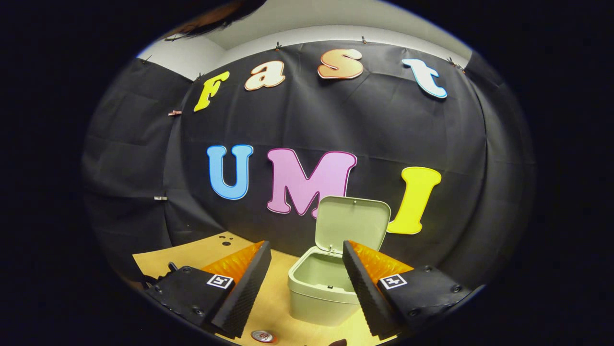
Of the spot at pixel (388, 173) and the spot at pixel (284, 152), the lower depth value goes to the spot at pixel (388, 173).
The 3D distance between the spot at pixel (226, 107) and the spot at pixel (270, 217) comes to 65.3cm.
The distance from the spot at pixel (284, 152) to the spot at pixel (339, 96) is 32.5cm.
The camera depth at the spot at pixel (370, 113) is 46.3cm.
The spot at pixel (270, 217) has a depth from the camera of 66.7cm.
Given the spot at pixel (226, 107) and the spot at pixel (339, 96), the farther one from the lens is the spot at pixel (226, 107).
The spot at pixel (294, 118) sits 55.7cm from the camera.
Measured in 3D, the distance from the spot at pixel (294, 118) to the spot at pixel (388, 173) is 41.5cm.
